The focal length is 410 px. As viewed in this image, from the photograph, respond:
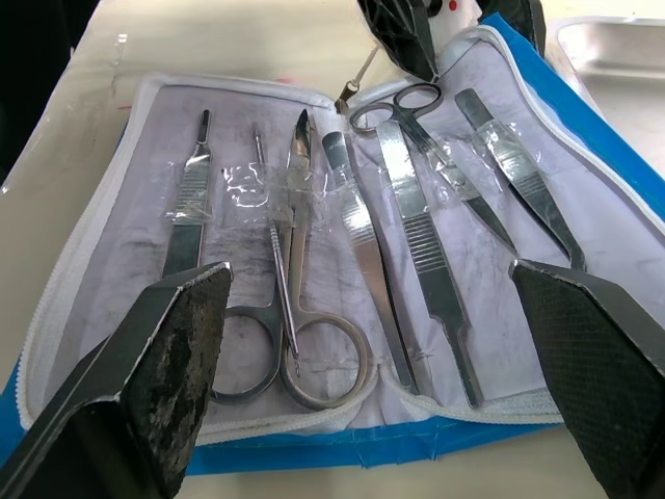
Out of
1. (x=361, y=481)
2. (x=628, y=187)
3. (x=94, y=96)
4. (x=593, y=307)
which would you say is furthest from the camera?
(x=94, y=96)

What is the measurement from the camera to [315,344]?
0.361 ft

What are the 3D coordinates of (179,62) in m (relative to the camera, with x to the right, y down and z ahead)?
(-0.088, -0.105, 0.237)

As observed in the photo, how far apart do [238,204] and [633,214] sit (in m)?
0.127

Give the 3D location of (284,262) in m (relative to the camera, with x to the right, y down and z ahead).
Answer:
(-0.014, 0.006, 0.127)

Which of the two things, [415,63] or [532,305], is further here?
[415,63]

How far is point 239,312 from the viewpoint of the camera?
0.376 ft

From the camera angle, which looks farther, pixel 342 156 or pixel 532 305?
pixel 342 156

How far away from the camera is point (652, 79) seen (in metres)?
0.217

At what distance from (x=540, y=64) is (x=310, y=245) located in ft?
0.444

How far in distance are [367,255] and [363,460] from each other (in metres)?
0.059

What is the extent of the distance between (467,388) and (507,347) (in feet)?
0.048

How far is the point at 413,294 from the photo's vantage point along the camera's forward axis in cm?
11.7

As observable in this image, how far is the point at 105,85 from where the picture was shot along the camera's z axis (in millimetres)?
218

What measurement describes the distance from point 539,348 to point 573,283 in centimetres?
2.5

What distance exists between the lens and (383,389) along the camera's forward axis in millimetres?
101

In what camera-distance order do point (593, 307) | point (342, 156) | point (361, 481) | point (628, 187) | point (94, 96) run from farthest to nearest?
point (94, 96) → point (342, 156) → point (628, 187) → point (361, 481) → point (593, 307)

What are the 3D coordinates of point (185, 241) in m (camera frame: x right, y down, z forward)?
(-0.046, 0.000, 0.131)

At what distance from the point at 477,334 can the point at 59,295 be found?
117 millimetres

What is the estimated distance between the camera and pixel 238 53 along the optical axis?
0.809ft

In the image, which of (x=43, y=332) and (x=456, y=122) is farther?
(x=456, y=122)

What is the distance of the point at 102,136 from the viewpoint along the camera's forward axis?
0.182 metres

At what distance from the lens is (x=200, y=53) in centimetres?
24.7
